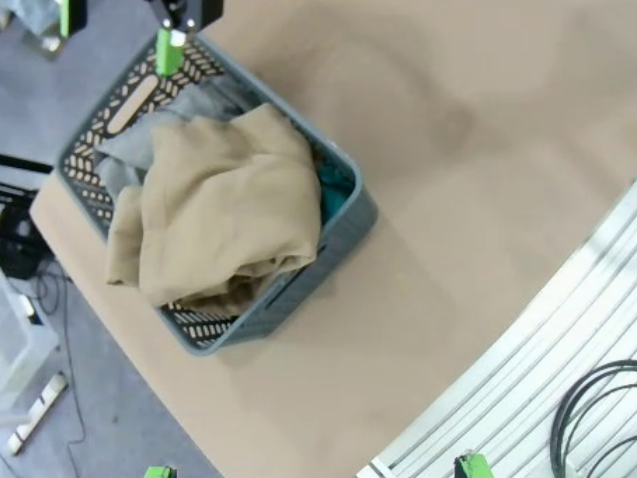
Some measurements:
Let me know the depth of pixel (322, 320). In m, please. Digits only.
0.536
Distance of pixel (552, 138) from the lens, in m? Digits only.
0.488
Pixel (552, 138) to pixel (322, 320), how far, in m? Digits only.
0.312
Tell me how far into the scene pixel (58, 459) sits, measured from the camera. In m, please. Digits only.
1.391
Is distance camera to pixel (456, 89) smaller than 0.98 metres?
yes
